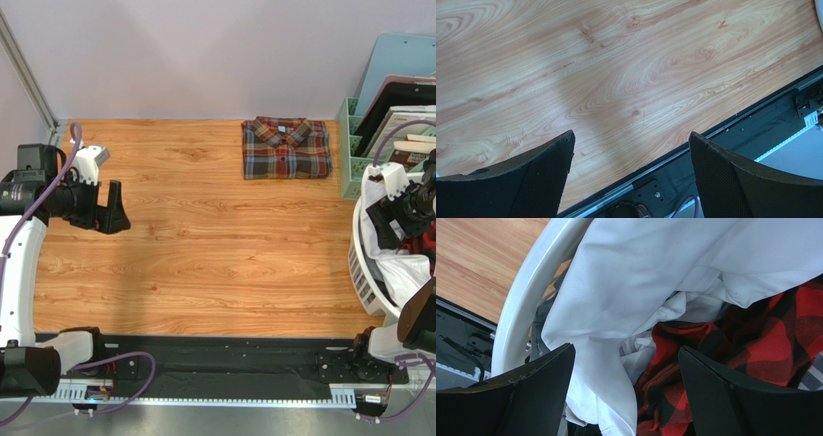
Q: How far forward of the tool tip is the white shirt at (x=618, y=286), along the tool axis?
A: Approximately 25 mm
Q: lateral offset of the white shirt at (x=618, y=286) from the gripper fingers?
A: Left by 6 mm
